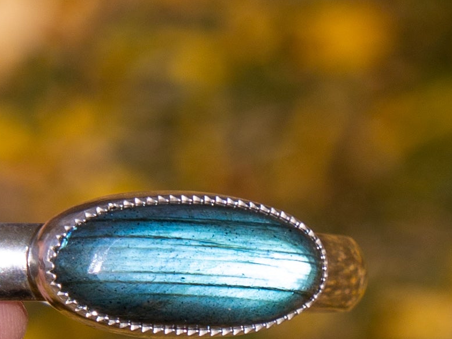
Give me the range from the camera to the silver bezel setting. I need it in metres. Answer: 0.148m
Could you tell me how far apart the silver bezel setting @ (114,203) and the blue labradorite stone @ (190,265) really are? I need it in metres. Answer: 0.008m
Give me the range from the camera to the blue labradorite stone. I need it in metres. Answer: 0.145m
In this picture, how far from the camera is point (333,279)? I need it in metres. Answer: 0.149m
How far does point (220,217) lie from the point of view of this shot? I need it in metres. Answer: 0.148m
